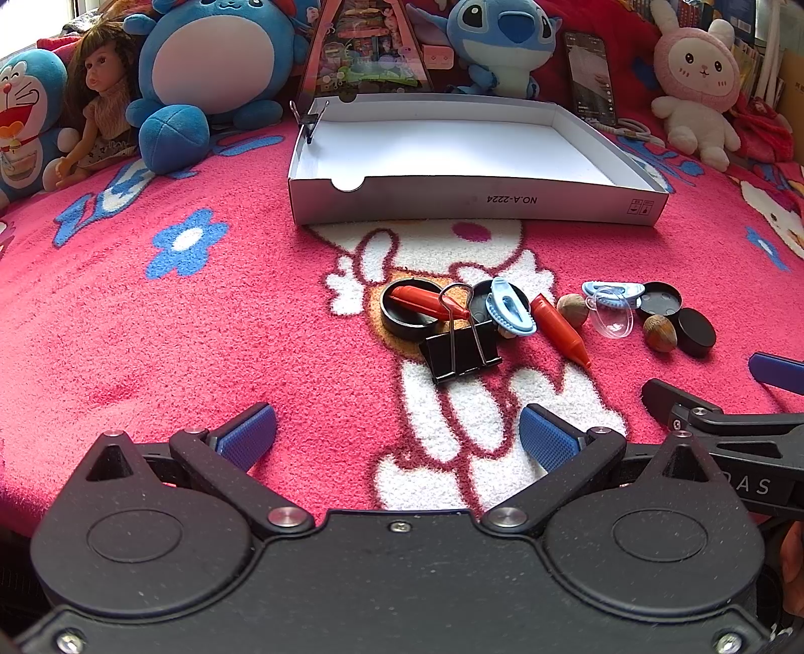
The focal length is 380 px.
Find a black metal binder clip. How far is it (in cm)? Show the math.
Pixel: (456, 352)
Edges: (442, 289), (469, 373)
Size in the image = √((469 − 442)² + (373 − 289)²) = 88 px
True size ≈ 4.0 cm
Distance = focal length × true size ÷ size in the image = 380 × 4.0 ÷ 88 = 17.3 cm
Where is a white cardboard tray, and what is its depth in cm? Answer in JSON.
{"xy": [383, 155], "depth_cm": 31.6}
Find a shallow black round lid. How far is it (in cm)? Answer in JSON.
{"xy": [696, 334], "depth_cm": 17.4}
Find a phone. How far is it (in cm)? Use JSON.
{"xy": [593, 94], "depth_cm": 45.1}
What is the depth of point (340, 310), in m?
0.190
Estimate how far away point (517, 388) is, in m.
0.160
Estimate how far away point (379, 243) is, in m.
0.228
